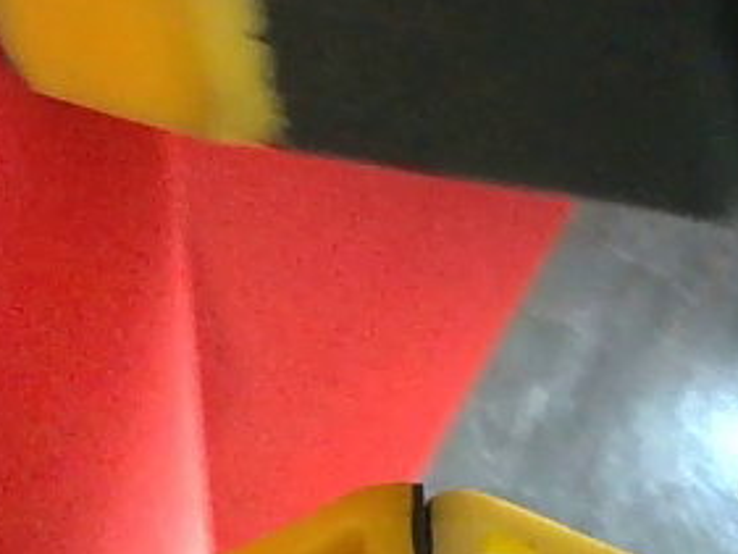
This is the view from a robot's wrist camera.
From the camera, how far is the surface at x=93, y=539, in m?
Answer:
The depth is 0.109 metres.
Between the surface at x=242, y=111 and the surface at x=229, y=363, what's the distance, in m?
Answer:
They're about 0.050 metres apart.
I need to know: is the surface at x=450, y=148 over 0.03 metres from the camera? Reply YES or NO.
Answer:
YES
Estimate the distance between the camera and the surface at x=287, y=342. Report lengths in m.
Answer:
Roughly 0.121 metres.
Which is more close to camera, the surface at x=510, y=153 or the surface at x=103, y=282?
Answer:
The surface at x=510, y=153 is closest.
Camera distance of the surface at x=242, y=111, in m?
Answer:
About 0.072 metres.
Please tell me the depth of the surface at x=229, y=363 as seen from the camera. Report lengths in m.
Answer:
The camera is 0.117 metres from the surface at x=229, y=363.
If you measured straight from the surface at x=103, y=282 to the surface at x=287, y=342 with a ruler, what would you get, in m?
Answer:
About 0.023 metres.
